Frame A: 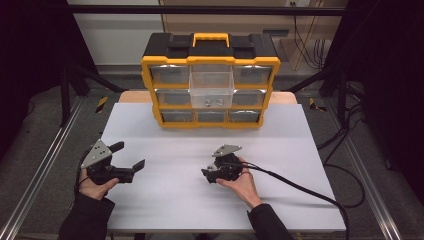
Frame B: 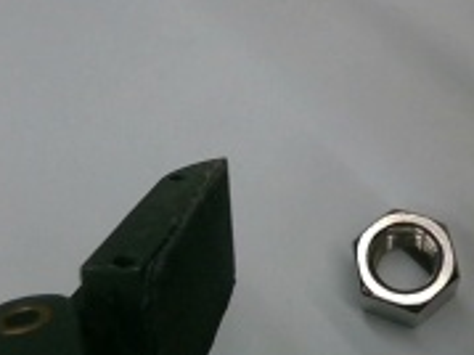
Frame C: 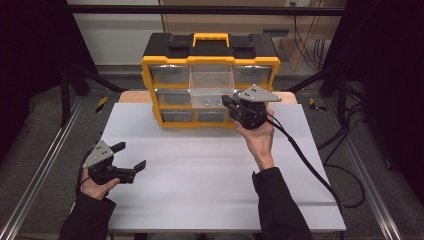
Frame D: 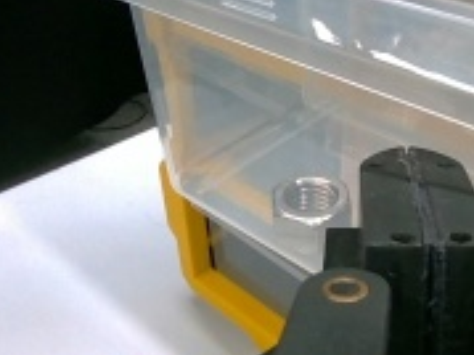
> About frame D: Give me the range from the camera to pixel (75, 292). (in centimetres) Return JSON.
{"estimate_cm": 45.1}
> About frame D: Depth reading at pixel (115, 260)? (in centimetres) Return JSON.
{"estimate_cm": 47.6}
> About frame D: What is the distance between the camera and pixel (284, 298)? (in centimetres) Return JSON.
{"estimate_cm": 36.2}
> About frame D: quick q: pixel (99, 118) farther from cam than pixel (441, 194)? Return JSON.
{"estimate": true}
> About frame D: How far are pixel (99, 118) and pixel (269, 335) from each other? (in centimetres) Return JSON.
{"estimate_cm": 142.8}
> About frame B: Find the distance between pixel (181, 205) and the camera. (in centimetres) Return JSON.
{"estimate_cm": 8.2}
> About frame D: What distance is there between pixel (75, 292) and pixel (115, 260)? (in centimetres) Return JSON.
{"estimate_cm": 3.8}
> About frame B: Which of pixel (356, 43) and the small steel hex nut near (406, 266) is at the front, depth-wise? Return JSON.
{"estimate": "small steel hex nut near (406, 266)"}
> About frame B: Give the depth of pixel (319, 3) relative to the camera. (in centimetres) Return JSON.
{"estimate_cm": 16.7}
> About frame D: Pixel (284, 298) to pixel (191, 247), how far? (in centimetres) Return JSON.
{"estimate_cm": 7.6}
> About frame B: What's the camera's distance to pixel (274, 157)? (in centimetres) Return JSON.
{"estimate_cm": 14.5}
